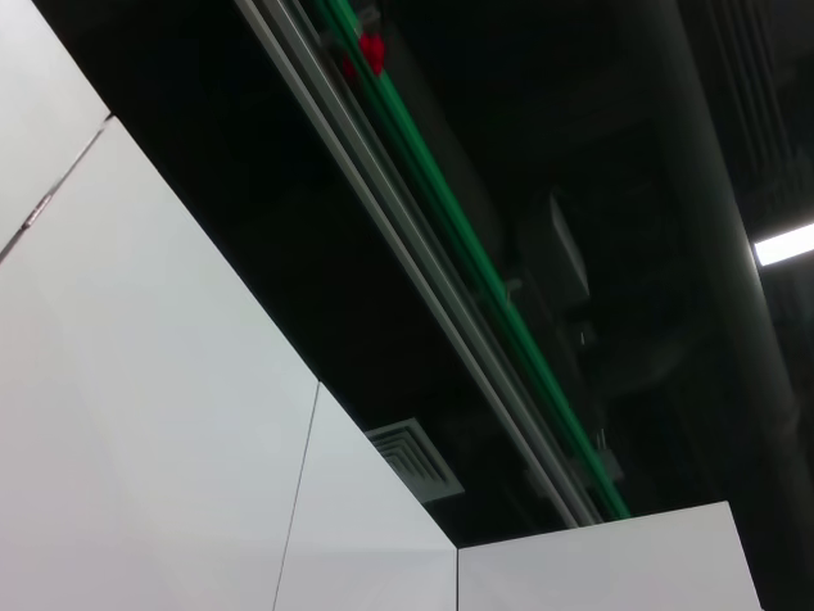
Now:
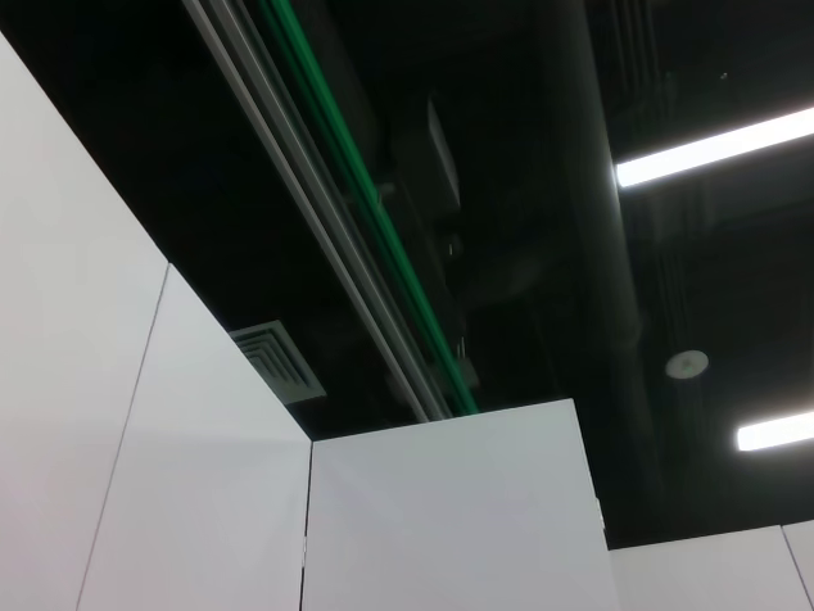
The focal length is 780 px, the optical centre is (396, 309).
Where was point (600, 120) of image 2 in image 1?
[731, 200]
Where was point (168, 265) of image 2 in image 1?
[318, 383]
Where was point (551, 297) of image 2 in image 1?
[695, 382]
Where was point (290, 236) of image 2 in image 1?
[422, 335]
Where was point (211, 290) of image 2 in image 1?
[348, 391]
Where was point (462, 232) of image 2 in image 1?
[594, 321]
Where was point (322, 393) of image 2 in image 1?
[460, 490]
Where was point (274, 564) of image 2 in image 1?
out of view
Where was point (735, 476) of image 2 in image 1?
out of view
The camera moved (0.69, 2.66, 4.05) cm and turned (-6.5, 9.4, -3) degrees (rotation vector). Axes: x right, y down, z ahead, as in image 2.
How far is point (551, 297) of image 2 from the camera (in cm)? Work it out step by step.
Match in image 1: (695, 382)
Lens distortion: small
With the camera's turn undone = (695, 382) rotated by (6.5, -9.4, 3) degrees = (553, 303)
Parallax in y = 303 - 297 = 6 px, too small to triangulate
Estimated depth ≈ 310.0 cm
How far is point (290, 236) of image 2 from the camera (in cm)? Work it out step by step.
Match in image 1: (422, 335)
Lens distortion: small
With the camera's turn undone = (422, 335) rotated by (6.5, -9.4, 3) degrees = (294, 244)
Parallax in y = 244 - 236 = 8 px, too small to triangulate
Estimated depth ≈ 260.1 cm
